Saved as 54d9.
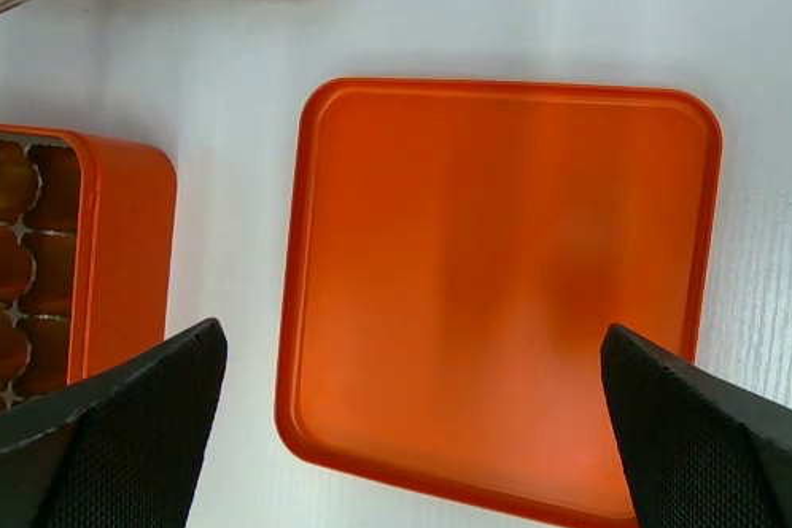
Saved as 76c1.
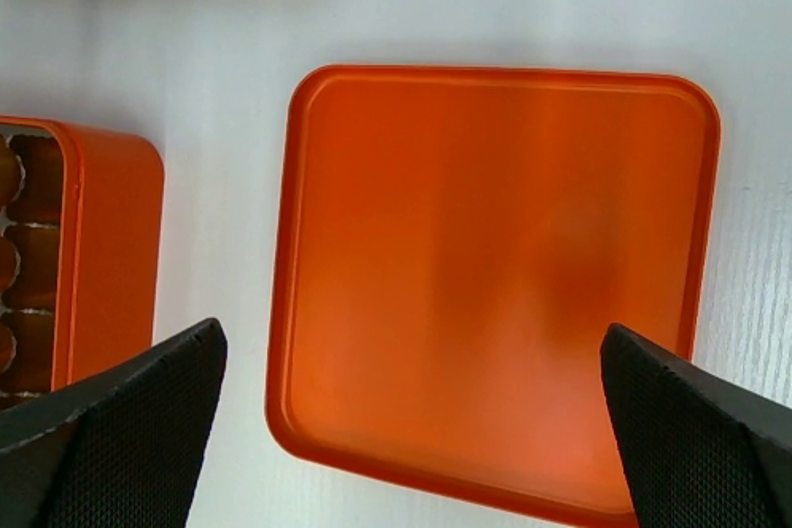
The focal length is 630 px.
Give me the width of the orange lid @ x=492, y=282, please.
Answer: 7.5 inches
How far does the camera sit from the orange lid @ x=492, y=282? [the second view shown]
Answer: 10.7 inches
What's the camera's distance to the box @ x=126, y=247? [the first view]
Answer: 12.0 inches
